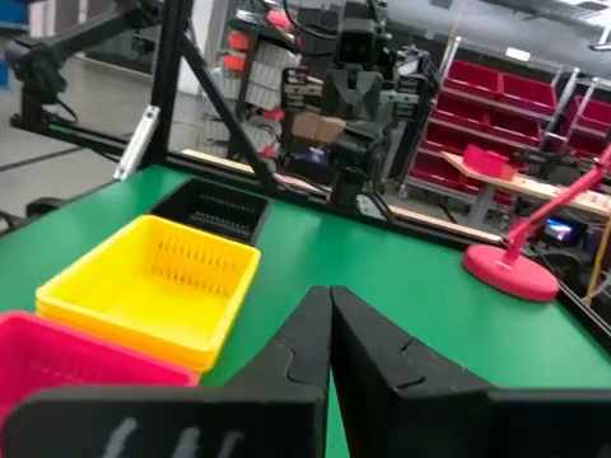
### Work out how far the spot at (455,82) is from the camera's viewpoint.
140.9 inches

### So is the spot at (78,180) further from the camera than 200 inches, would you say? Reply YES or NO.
NO

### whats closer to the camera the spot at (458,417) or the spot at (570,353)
The spot at (458,417)

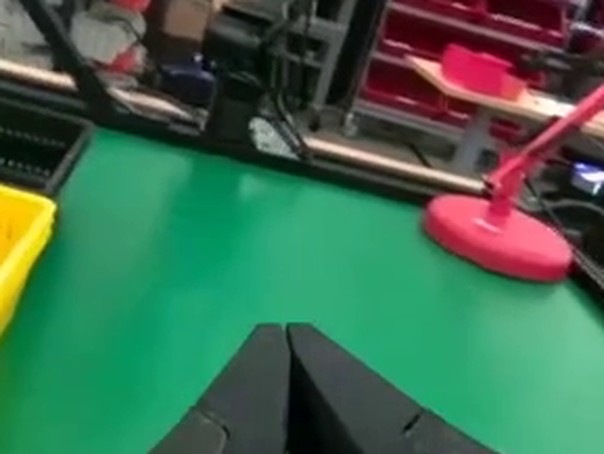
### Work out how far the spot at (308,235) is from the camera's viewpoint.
23.7 inches

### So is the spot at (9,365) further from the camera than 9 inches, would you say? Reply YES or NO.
YES

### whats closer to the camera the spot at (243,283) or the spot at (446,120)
The spot at (243,283)

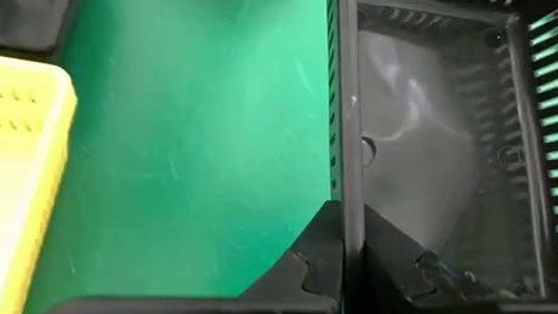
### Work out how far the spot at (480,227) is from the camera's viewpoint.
6.6 inches

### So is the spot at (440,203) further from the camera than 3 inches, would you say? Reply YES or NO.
YES

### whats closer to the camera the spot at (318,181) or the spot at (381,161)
The spot at (381,161)

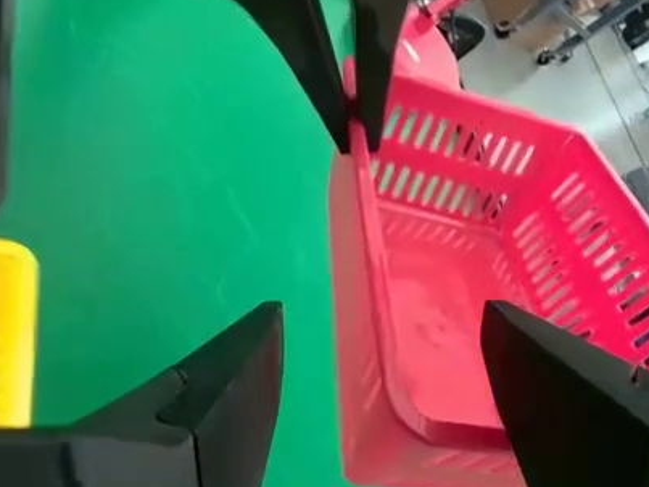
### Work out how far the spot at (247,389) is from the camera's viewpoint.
3.0 inches

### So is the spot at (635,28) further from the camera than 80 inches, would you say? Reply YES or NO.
YES

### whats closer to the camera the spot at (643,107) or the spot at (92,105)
The spot at (92,105)

